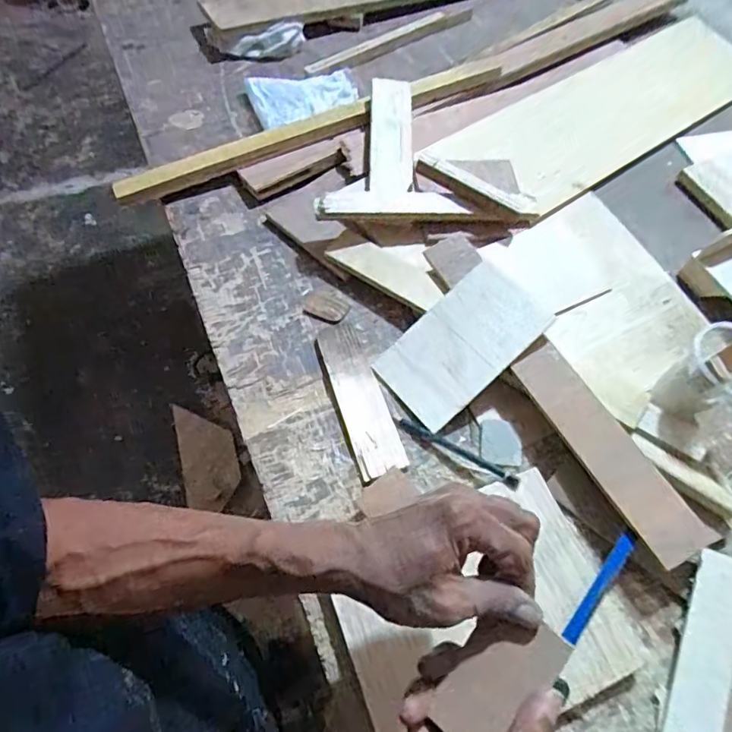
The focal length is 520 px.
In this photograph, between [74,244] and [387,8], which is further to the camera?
[74,244]

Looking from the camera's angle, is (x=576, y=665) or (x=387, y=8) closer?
(x=576, y=665)

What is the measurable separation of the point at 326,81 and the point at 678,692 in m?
0.83

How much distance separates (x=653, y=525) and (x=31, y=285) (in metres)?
1.98

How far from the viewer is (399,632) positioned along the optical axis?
40.6 centimetres

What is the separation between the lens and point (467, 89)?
2.409 feet

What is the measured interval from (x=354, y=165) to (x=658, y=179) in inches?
16.30

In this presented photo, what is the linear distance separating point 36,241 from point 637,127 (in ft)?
6.33

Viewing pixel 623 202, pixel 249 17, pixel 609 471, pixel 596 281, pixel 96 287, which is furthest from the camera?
pixel 96 287

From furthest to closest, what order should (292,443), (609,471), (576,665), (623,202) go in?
(623,202) > (292,443) > (609,471) > (576,665)

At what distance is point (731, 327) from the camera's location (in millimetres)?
473

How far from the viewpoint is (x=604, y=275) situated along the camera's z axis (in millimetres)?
616

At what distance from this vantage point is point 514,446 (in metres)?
0.50

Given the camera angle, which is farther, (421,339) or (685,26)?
(685,26)

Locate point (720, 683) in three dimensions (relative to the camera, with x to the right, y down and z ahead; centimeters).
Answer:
(27.3, 24.4, 40.4)

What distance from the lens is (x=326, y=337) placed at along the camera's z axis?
0.56 metres

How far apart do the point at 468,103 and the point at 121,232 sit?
154.9cm

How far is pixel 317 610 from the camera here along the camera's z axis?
42.8 cm

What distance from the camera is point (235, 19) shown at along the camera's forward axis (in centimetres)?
83.5

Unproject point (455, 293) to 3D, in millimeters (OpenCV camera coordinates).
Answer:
(92, -74, 538)

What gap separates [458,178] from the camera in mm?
597

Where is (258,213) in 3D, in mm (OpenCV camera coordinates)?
(-134, -190, 655)

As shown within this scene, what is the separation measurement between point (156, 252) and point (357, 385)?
1.55 meters
